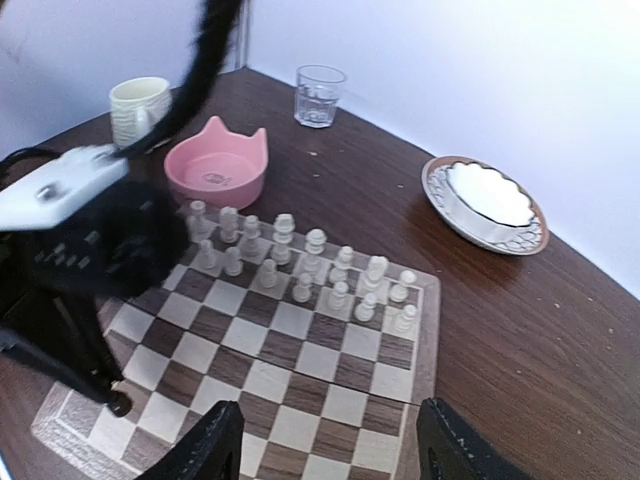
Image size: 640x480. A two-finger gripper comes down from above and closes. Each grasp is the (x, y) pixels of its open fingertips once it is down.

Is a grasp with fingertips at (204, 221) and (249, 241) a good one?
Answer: No

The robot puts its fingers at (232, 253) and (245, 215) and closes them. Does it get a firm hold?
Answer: No

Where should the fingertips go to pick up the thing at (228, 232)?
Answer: [[216, 229], [243, 233]]

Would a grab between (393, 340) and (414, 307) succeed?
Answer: Yes

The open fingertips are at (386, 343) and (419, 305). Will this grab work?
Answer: Yes

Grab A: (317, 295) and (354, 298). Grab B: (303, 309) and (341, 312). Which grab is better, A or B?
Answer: A

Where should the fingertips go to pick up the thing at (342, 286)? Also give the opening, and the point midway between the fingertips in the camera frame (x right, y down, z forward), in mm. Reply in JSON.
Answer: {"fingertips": [[319, 296], [352, 299]], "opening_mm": 30, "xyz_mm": [10, 53, 293]}

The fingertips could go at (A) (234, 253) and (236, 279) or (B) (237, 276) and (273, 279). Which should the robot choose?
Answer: A

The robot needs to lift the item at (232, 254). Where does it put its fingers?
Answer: [[217, 265], [252, 267]]

